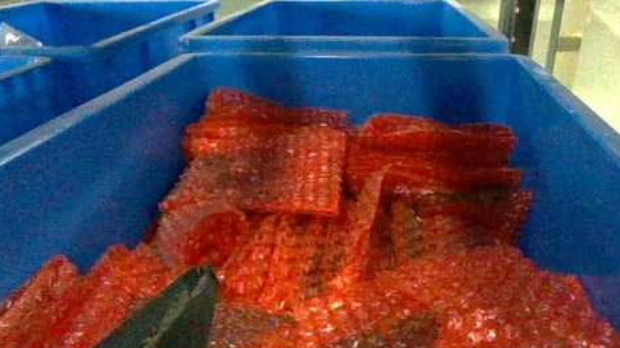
Q1. Operator check: the large blue bin seen at (79, 185) left or right of TCP?
A1. Left

Q2. Would moving the gripper 9 centimeters in its pointing direction leave it still before the large blue bin seen at (79, 185)?
A2. Yep

